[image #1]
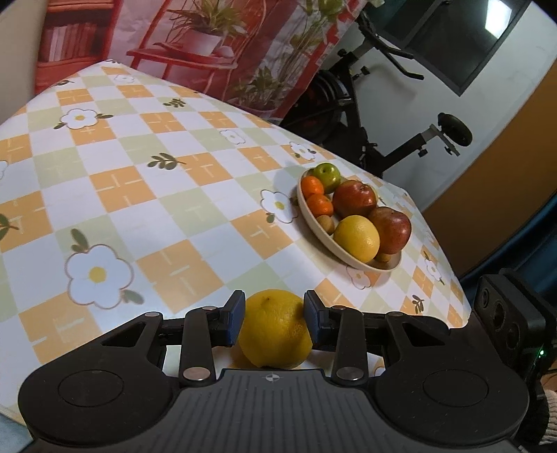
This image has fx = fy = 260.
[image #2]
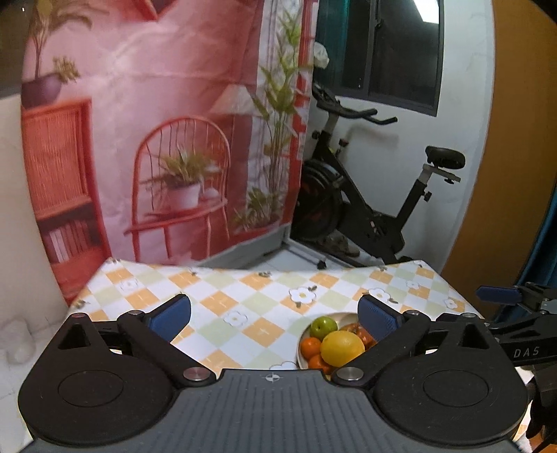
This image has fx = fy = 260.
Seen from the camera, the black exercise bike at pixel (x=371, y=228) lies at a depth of 1273 mm.
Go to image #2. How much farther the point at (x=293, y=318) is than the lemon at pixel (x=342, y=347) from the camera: 148 mm.
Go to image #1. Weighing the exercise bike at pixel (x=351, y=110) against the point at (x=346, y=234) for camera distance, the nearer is the point at (x=346, y=234).
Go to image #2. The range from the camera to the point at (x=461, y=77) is 930 mm.
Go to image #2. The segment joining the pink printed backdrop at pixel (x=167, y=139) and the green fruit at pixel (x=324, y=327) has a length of 715 mm.
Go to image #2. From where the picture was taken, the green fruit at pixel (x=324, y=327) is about 397 mm away.
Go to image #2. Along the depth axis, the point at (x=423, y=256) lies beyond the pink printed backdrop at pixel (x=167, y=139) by 674 mm.
